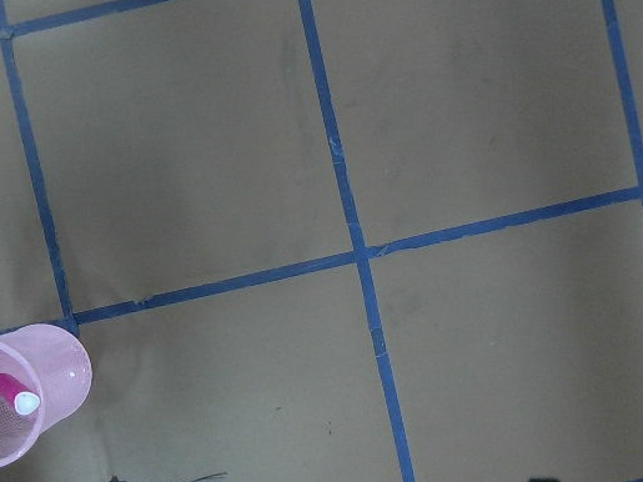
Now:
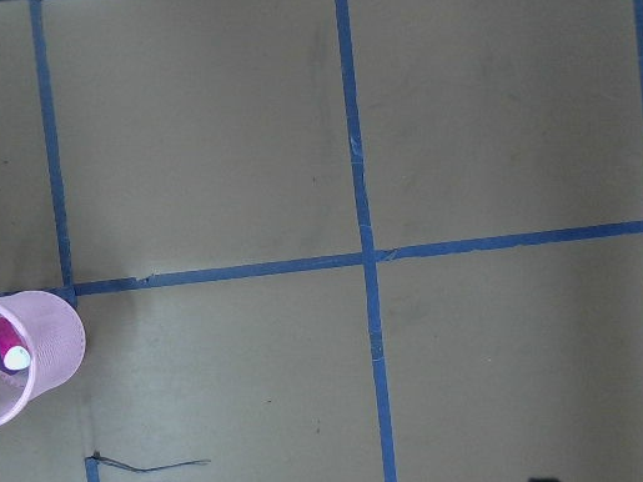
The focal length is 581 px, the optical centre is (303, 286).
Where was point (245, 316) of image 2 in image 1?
[245, 327]
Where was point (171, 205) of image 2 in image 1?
[160, 225]
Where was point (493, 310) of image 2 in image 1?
[490, 293]
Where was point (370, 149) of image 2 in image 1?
[350, 148]
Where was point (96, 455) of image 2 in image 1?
[114, 479]
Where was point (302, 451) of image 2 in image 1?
[317, 454]
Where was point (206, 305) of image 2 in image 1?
[206, 320]
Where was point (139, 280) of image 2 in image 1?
[137, 303]
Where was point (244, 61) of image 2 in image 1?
[216, 76]
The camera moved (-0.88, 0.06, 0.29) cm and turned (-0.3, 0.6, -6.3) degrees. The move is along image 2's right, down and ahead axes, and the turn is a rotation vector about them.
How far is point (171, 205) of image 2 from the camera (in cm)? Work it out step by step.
In image 1: (160, 225)
Lens distortion: small
Corrected for the turn = (160, 225) rotated by (0.3, -0.6, 6.3) degrees = (161, 206)
Shift in x = 161 − 171 = -10 px
Pixels from centre = 161 − 303 = -142 px
Depth = (focal length × move right − pixels from centre × move ahead) ÷ shift = (581 × (-0.88) − (-142) × 0.29) ÷ (-10) = (-511.28 − (-41.18)) ÷ (-10) = -470.1 ÷ (-10) = 47.0 cm
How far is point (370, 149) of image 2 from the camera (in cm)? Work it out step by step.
In image 1: (350, 148)
Lens distortion: small
Corrected for the turn = (350, 148) rotated by (0.3, -0.6, 6.3) degrees = (359, 151)
Shift in x = 359 − 370 = -11 px
Pixels from centre = 359 − 303 = 56 px
Depth = (focal length × move right − pixels from centre × move ahead) ÷ shift = (581 × (-0.88) − 56 × 0.29) ÷ (-11) = (-511.28 − 16.24) ÷ (-11) = -527.52 ÷ (-11) = 48.0 cm
